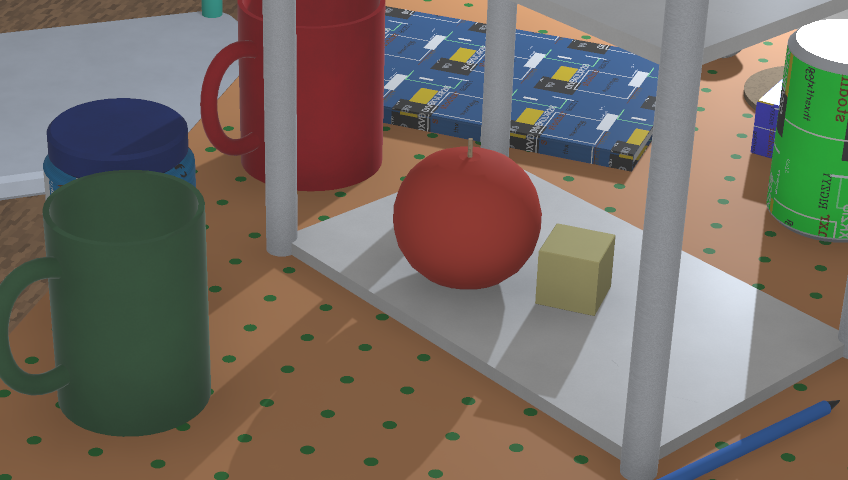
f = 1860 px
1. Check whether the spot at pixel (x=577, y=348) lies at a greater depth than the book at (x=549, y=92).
No.
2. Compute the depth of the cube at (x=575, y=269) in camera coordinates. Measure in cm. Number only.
95.9
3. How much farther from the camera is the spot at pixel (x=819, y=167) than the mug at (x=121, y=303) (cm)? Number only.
19.7
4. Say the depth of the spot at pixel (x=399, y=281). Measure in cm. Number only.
99.4
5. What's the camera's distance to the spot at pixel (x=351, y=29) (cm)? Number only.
105.6
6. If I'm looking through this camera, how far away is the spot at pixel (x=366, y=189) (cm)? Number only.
110.2
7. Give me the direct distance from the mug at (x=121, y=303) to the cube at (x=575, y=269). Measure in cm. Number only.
24.6
